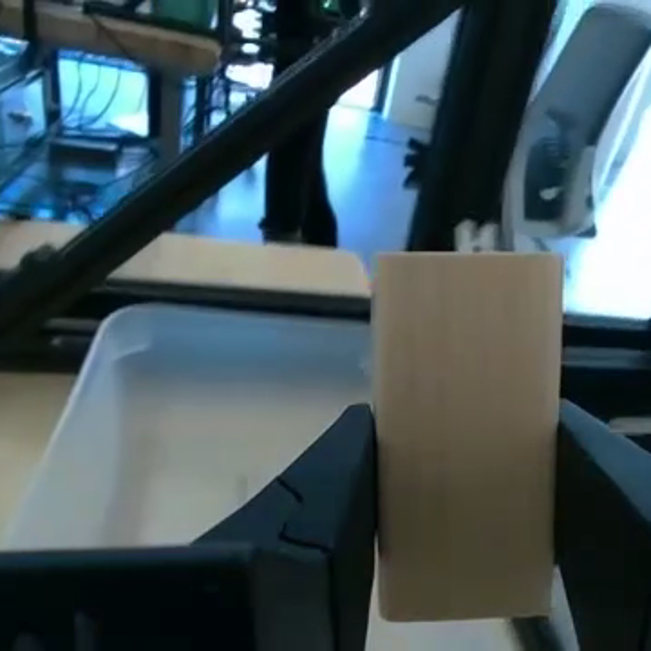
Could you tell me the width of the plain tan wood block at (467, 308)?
Best guess: 2.7 cm.
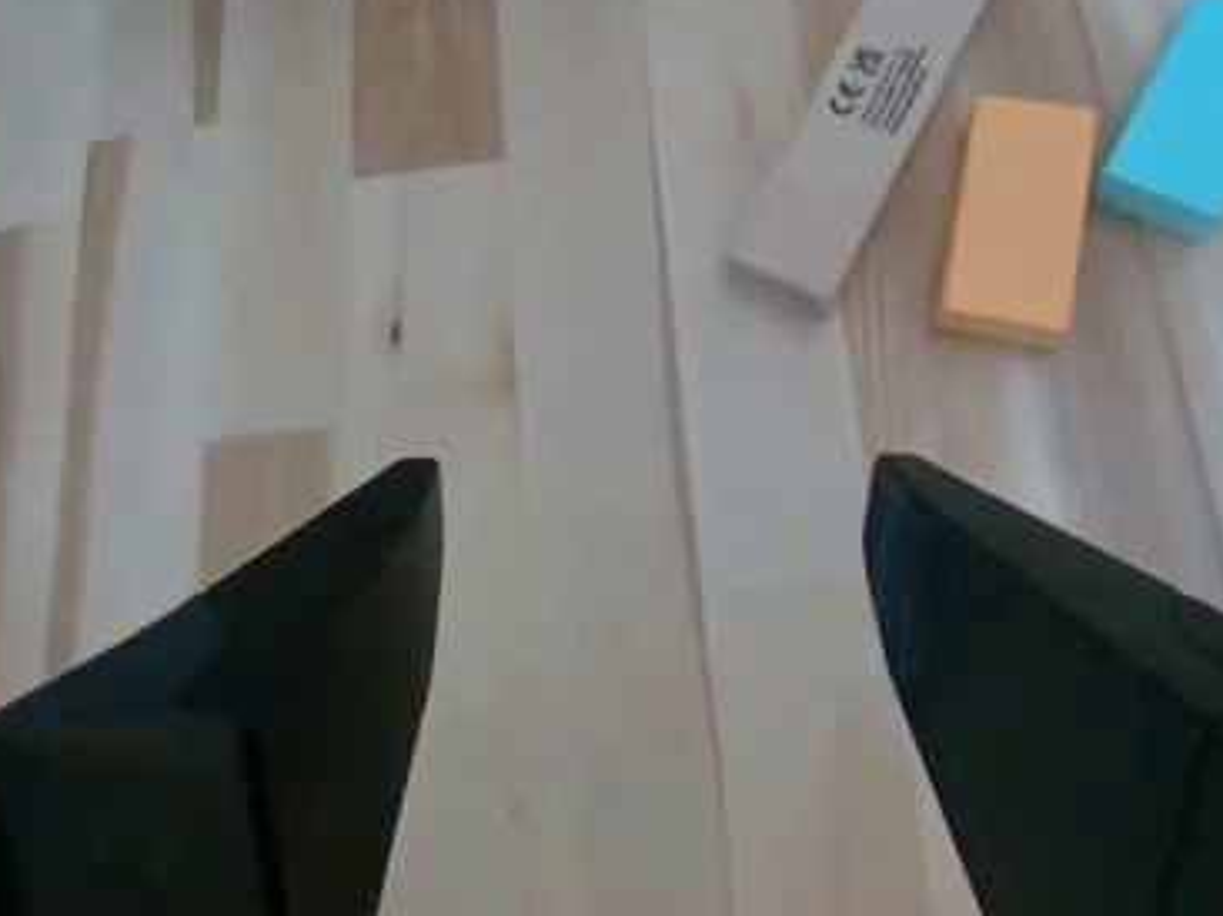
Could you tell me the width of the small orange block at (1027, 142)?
Best guess: 3.0 cm.
